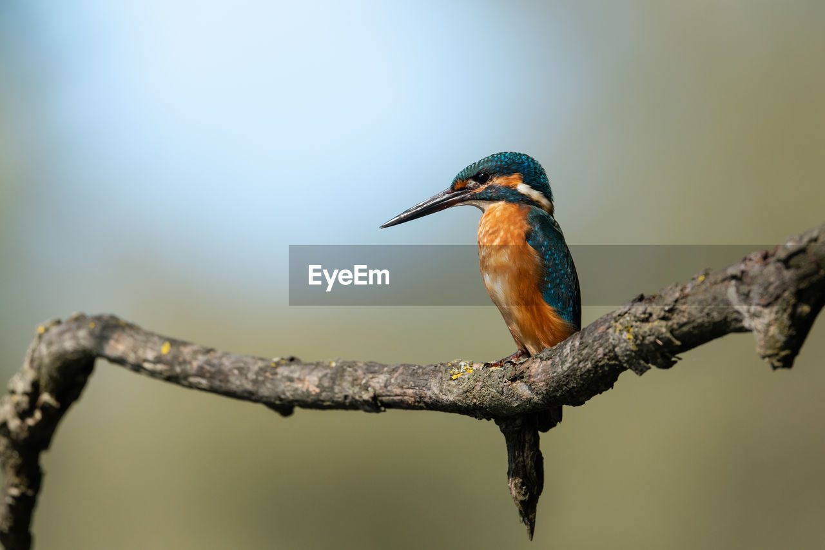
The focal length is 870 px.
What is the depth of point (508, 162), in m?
0.387
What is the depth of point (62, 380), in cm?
29.7
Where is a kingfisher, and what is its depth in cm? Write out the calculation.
Location: (517, 252)
Opposite edges: (485, 158), (559, 420)
Size in the image = sqrt((559 - 485)^2 + (420 - 158)^2) = 272 px
True size: about 11.2 cm
Depth = focal length * true size / size in the image = 870 * 11.2 / 272 = 35.8 cm
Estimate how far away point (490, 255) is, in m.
0.362
